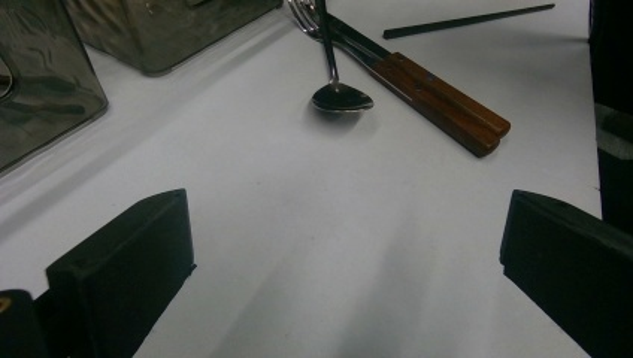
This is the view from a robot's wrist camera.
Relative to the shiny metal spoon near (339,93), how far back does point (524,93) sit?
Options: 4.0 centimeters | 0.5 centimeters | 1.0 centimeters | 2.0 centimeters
4.0 centimeters
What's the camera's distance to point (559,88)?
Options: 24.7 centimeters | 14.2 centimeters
24.7 centimeters
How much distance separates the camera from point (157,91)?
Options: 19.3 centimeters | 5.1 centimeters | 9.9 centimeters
19.3 centimeters
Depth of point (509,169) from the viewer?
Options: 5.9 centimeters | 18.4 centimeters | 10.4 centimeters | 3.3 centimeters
18.4 centimeters
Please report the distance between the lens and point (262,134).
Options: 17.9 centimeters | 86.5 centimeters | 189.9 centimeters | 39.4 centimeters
17.9 centimeters
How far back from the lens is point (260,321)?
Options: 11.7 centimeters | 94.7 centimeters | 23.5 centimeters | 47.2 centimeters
11.7 centimeters
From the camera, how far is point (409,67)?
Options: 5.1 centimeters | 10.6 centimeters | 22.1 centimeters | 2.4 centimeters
22.1 centimeters
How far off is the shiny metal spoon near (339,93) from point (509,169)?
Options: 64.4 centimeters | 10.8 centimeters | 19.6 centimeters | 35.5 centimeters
10.8 centimeters
